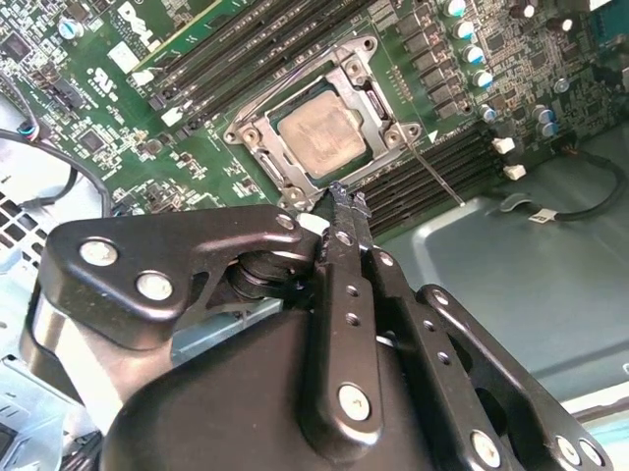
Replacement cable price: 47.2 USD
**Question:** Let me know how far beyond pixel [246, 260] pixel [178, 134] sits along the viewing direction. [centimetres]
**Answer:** 12 centimetres behind.

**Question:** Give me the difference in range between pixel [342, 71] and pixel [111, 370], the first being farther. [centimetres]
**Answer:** Estimated 15 centimetres.

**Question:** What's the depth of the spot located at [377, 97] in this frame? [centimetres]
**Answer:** It's roughly 22 centimetres from the lens.

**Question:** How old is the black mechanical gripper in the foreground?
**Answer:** The age of the gripper cannot be determined from the photo.

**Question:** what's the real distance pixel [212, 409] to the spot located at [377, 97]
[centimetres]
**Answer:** They're about 19 centimetres apart.

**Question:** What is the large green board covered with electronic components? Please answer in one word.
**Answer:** Motherboard

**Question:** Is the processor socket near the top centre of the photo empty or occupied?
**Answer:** Occupied

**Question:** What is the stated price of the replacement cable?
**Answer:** The stated price of the replacement cable is 47.2 USD.

